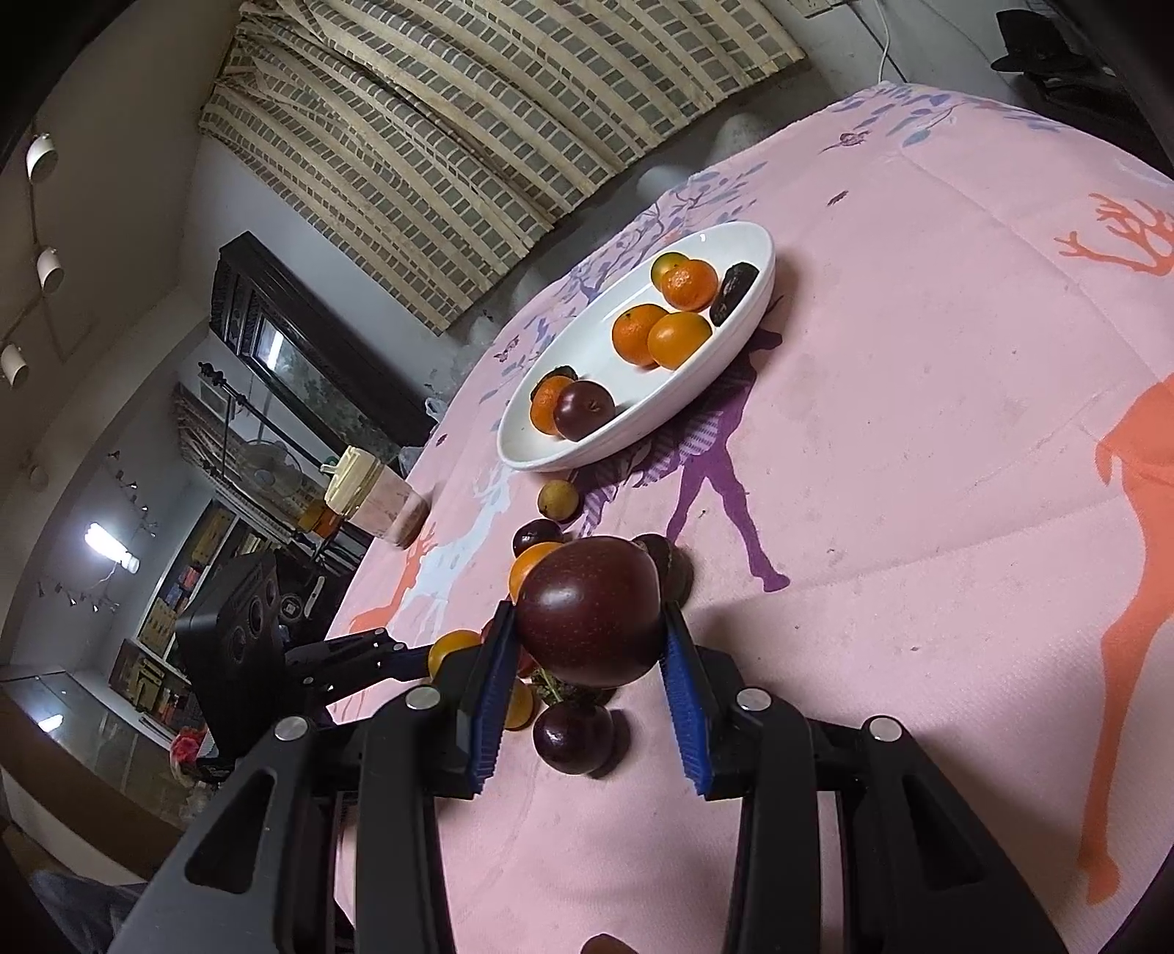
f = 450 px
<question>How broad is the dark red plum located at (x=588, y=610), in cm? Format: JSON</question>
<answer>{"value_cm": 3.7}</answer>
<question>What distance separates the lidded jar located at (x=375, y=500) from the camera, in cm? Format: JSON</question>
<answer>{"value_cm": 46.9}</answer>
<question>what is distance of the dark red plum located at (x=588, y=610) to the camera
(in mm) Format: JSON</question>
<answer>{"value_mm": 103}</answer>
